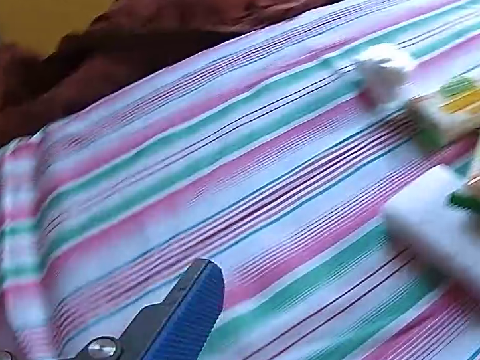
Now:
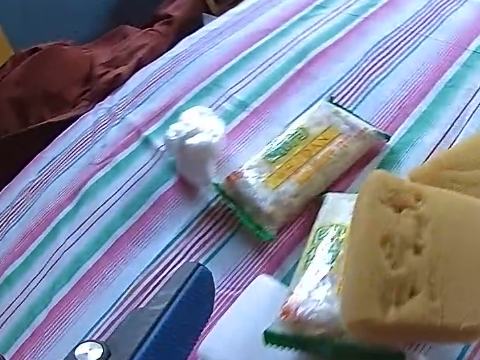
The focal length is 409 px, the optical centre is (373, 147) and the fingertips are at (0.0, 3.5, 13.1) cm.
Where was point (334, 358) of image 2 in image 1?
out of view
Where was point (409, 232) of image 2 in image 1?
out of view
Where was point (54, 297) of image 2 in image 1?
[221, 158]
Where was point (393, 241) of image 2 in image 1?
out of view
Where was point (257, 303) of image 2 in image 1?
[439, 180]
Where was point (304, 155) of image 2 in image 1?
[471, 98]
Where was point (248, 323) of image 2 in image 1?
[431, 191]
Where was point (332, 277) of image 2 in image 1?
out of view
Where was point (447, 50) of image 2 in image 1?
out of view
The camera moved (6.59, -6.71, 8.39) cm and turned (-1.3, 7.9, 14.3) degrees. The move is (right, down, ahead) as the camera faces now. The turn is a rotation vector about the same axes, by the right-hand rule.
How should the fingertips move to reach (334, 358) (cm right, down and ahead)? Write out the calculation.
Match in image 1: out of view, so can't triangulate
Estimated depth ≈ 15.5 cm
Right of the camera ≈ -1.7 cm
Down from the camera ≈ 8.8 cm
From the fingertips = (right, down, depth) − fingertips = (-1.7, 8.8, 15.5) − (0.0, 3.5, 13.1) = (-1.7, 5.3, 2.4) cm
Is that point where the fingertips would close? no
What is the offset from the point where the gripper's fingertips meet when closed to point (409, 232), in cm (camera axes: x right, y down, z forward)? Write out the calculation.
Match in image 1: out of view, so can't triangulate
Estimated depth ≈ 15.6 cm
Right of the camera = (x − centre x) × depth / focal length = (409 − 373) × 15.6 / 409 = 1.4 cm
Down from the camera = (y − centre y) × depth / focal length = (232 − 147) × 15.6 / 409 = 3.2 cm
From the fingertips = (right, down, depth) − fingertips = (1.4, 3.2, 15.6) − (0.0, 3.5, 13.1) = (1.4, -0.3, 2.5) cm
Is that point where the fingertips would close? no
